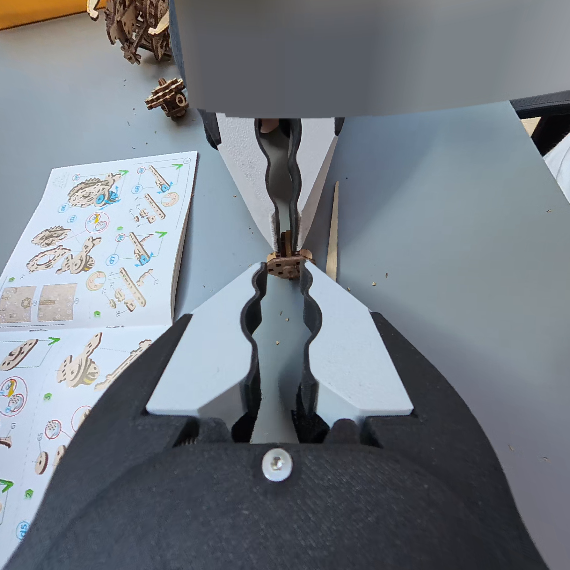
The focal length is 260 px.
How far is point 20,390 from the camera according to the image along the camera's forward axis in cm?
15.7

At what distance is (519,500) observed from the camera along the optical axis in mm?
120

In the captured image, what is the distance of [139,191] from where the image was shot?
8.54 inches

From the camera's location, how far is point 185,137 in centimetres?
23.5

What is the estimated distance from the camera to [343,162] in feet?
0.67

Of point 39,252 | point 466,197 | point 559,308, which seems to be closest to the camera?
point 559,308

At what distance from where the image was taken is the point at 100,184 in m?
0.23

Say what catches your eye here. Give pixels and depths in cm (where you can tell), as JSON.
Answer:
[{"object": "instruction booklet", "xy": [112, 238], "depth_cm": 19.9}, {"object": "wooden disc", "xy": [284, 265], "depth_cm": 15.8}, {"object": "dark laser-cut assembled model", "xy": [138, 23]}, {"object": "grey table", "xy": [443, 244], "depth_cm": 16.9}]

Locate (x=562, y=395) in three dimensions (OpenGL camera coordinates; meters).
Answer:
(0.142, -0.056, -0.132)

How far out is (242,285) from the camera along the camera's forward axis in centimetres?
11.1

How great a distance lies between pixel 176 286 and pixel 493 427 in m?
0.20

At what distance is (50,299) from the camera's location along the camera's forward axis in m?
0.18

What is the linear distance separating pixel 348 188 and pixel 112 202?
0.20 meters

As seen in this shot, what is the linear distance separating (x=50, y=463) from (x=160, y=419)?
0.14 m

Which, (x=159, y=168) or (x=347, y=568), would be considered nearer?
(x=347, y=568)

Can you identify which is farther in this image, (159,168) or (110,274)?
(159,168)

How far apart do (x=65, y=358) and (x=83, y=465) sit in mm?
147

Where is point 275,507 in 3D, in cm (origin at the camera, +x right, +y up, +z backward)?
(-0.2, -3.9, -4.5)
